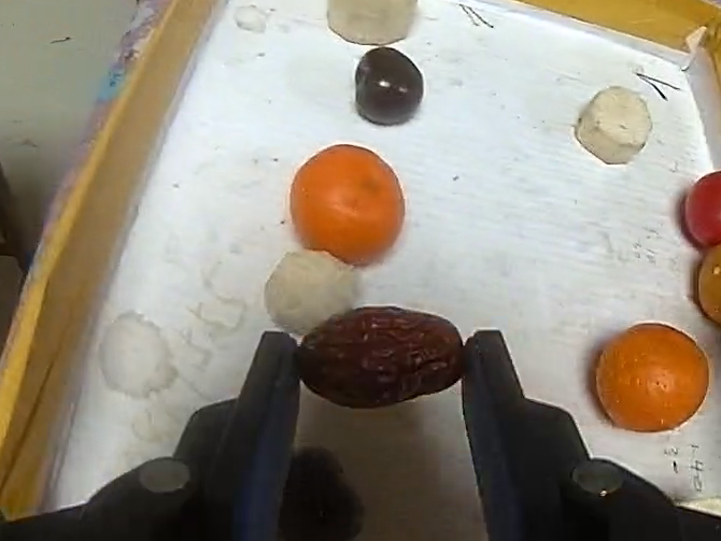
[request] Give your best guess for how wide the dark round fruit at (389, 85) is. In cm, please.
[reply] ~2.4 cm.
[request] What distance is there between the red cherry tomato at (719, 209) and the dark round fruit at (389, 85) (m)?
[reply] ~0.130 m.
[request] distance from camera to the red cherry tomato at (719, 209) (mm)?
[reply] ~221 mm.
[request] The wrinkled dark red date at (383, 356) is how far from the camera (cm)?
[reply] ~11.3 cm.
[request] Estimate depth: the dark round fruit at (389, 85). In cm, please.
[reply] ~22.7 cm.
